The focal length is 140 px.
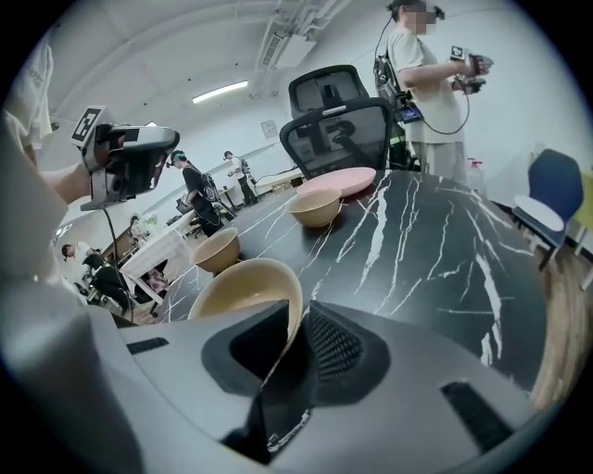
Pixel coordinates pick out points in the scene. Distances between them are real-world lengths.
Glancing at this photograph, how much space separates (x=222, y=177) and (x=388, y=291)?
4.846 metres

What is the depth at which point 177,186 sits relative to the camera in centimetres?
342.8

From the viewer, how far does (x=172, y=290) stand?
0.844 feet

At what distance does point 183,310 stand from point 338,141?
76.2 centimetres

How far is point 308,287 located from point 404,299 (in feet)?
0.341

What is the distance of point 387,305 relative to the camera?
0.358 ft

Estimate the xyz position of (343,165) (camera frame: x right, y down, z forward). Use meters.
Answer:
(0.227, -0.353, 0.645)

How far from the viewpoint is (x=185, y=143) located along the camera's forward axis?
3.044 meters

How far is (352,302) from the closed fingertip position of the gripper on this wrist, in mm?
66

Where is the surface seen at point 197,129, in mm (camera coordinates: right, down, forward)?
(-2933, -3114, 2999)

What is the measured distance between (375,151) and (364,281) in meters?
0.690

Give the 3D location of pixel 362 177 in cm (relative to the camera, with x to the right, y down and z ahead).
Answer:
(19.9, -17.9, 39.1)

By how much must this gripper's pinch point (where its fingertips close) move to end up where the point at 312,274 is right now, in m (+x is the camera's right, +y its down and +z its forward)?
(0.026, -0.002, 0.070)

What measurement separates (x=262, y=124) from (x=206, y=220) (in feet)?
12.909

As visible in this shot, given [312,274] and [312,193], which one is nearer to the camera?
[312,274]

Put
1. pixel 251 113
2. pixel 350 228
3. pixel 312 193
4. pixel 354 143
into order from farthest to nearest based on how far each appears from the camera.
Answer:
pixel 251 113
pixel 354 143
pixel 312 193
pixel 350 228

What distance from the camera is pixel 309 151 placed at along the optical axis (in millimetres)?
596

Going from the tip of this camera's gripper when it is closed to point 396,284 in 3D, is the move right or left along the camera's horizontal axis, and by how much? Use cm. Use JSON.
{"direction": "right", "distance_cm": 10.7}

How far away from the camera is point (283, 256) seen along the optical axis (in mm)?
229

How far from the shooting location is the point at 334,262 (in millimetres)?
181

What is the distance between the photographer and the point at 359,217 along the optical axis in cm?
25.0

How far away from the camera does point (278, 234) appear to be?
11.96 inches

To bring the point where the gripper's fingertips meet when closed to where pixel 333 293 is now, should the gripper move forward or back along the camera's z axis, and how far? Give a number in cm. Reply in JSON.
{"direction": "forward", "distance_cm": 3.6}

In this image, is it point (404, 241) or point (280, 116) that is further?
point (280, 116)

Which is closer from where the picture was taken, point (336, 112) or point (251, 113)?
point (336, 112)

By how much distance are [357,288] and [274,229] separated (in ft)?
0.786

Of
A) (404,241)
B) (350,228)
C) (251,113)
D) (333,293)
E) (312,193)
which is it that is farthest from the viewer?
(251,113)
